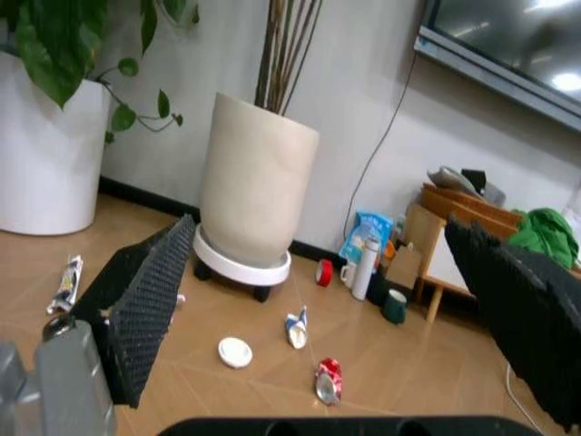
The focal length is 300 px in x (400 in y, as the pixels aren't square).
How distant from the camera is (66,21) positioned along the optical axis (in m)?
0.785

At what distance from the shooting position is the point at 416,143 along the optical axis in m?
1.554

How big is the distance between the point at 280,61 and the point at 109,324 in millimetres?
1067

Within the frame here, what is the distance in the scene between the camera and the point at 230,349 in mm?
805

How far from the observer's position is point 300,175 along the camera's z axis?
1023mm

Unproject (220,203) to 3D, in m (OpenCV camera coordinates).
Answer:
(-0.234, -0.046, 1.002)

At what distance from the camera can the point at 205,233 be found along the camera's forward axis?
1.103 m

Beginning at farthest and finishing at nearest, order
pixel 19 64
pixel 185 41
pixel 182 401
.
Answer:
pixel 185 41 > pixel 19 64 > pixel 182 401

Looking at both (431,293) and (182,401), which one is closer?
(182,401)

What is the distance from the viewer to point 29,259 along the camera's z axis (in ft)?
2.797

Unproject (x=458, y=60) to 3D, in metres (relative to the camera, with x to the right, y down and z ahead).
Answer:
(0.785, -0.557, 1.334)

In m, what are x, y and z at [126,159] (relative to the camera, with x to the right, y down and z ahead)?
(-0.788, -0.227, 1.413)

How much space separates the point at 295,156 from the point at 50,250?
0.819 meters

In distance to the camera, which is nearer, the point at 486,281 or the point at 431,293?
the point at 486,281

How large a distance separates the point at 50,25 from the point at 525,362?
42.70 inches

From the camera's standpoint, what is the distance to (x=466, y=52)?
1323 mm

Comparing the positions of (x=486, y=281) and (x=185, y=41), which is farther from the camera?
(x=185, y=41)

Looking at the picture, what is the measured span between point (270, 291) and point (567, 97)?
1.593m

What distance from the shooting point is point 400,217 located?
1.551m

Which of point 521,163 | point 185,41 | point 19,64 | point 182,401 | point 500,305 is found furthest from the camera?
point 521,163

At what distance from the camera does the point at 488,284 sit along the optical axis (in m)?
0.100

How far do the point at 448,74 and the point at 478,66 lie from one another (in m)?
0.166

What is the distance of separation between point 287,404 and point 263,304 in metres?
0.371
